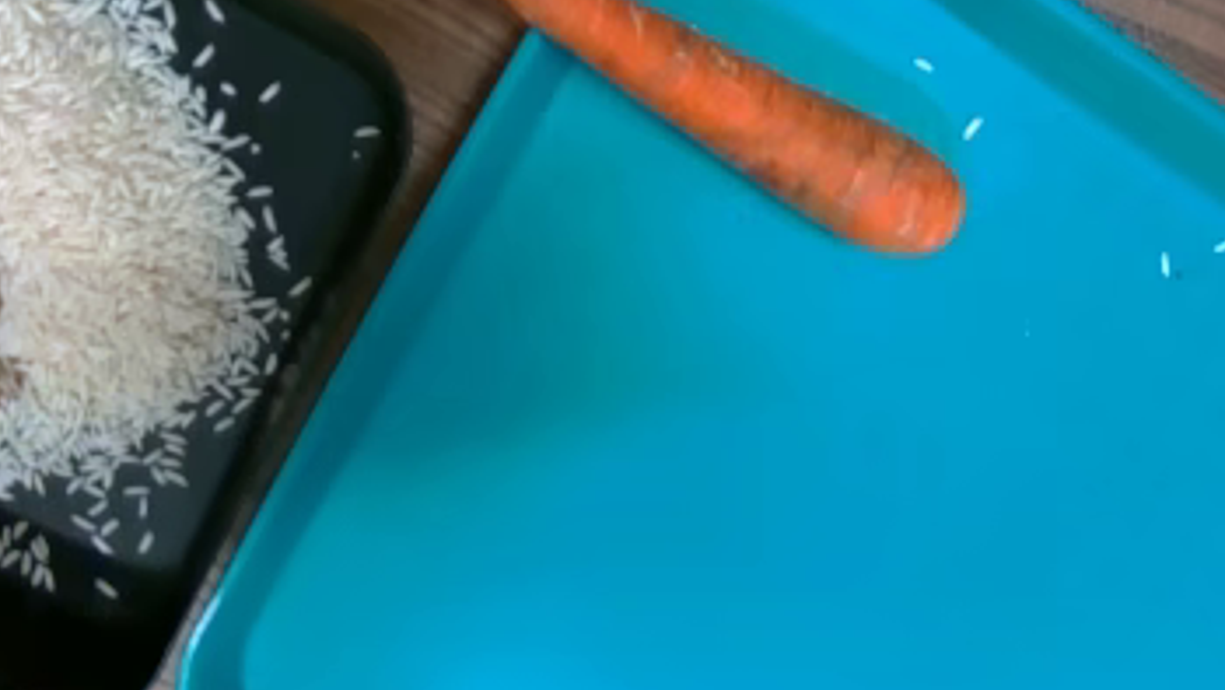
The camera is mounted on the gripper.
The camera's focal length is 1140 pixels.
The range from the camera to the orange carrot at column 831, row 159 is 27.0 cm.
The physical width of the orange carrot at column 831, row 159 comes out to 2.2 cm.
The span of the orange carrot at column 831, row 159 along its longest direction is 12.1 cm.
